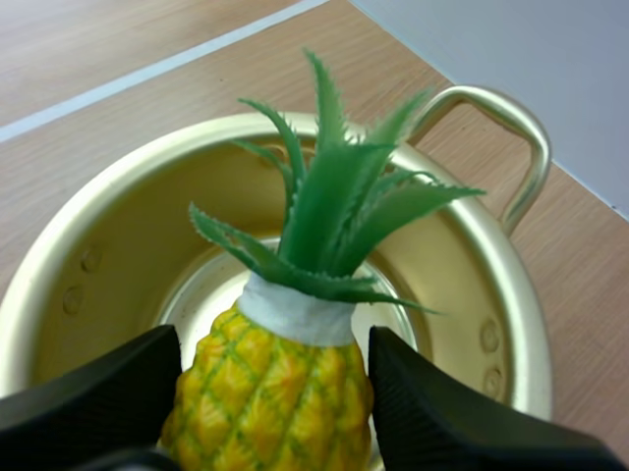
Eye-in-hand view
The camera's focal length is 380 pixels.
what depth is the spot at (x=488, y=120) at
=> Around 9.9 inches.
So how far is the spot at (x=488, y=120) from the yellow toy pineapple at (x=279, y=392)?
=> Around 9.3 inches.
Pick the farther one: the yellow toy pineapple at (x=279, y=392) or the spot at (x=436, y=82).
=> The spot at (x=436, y=82).
the depth at the spot at (x=458, y=415)?
=> Around 2.7 inches.
If I'm looking through this camera, how far away is the spot at (x=544, y=38)?
=> Around 8.1 inches.
What distance is the spot at (x=56, y=330) from the camera at?
=> Around 4.8 inches.
